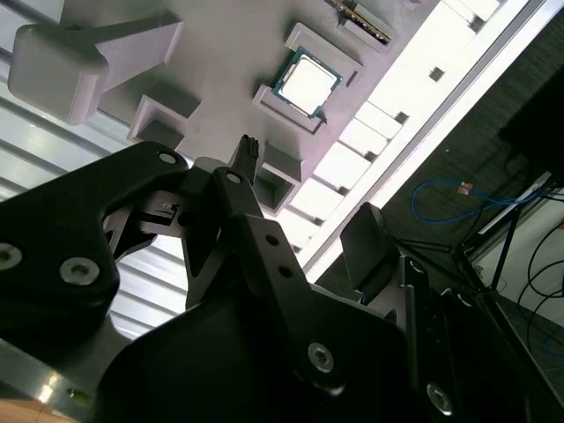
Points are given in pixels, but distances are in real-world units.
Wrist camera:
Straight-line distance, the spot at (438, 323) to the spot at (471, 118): 124 cm.
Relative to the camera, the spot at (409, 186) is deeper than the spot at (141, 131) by 102 cm.
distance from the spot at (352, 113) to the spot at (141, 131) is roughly 16 cm
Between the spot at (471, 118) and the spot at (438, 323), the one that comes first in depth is the spot at (438, 323).
